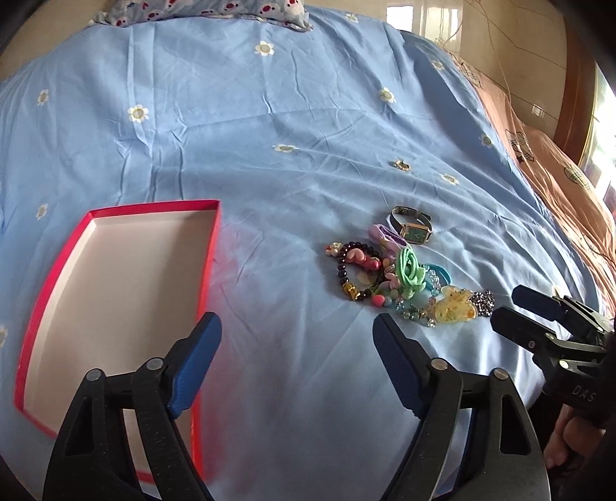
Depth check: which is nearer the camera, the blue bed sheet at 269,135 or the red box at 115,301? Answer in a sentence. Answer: Of the blue bed sheet at 269,135 and the red box at 115,301, the camera is closer to the red box.
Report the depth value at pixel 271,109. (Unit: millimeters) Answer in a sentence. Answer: Measured from the camera, pixel 271,109 is 450 mm away.
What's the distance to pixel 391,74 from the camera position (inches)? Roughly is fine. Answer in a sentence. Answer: From where the picture was taken, pixel 391,74 is about 19 in away.
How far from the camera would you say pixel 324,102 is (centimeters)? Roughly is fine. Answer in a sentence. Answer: From where the picture was taken, pixel 324,102 is about 47 cm away.
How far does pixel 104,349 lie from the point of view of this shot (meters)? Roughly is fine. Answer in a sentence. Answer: In camera coordinates, pixel 104,349 has a depth of 0.15 m.
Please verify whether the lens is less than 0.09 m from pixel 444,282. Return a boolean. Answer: false
